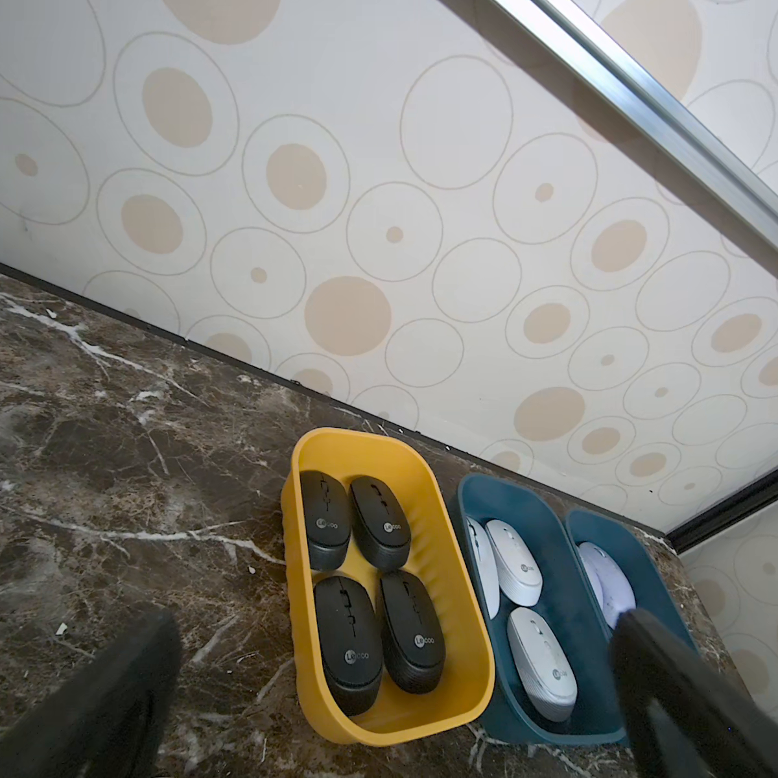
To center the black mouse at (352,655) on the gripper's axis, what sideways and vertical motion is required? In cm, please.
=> left by 3.0 and down by 23.7
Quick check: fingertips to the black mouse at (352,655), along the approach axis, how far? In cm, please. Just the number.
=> 15.2
